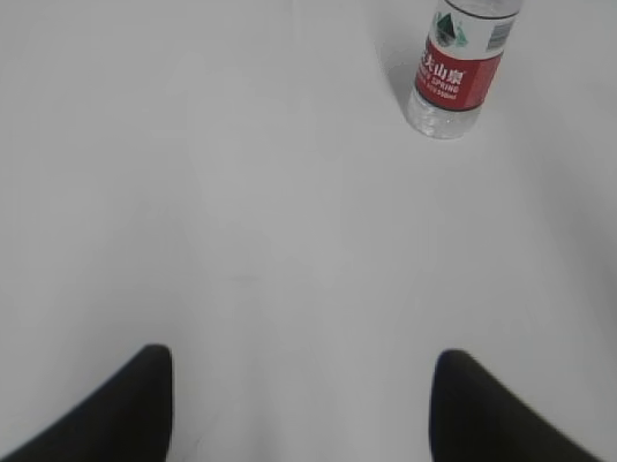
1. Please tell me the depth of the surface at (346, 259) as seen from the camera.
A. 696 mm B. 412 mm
B. 412 mm
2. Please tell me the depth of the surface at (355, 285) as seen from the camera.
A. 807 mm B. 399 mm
B. 399 mm
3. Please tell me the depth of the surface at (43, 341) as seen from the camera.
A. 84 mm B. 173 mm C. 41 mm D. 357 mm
D. 357 mm
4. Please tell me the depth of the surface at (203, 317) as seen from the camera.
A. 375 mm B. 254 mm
A. 375 mm
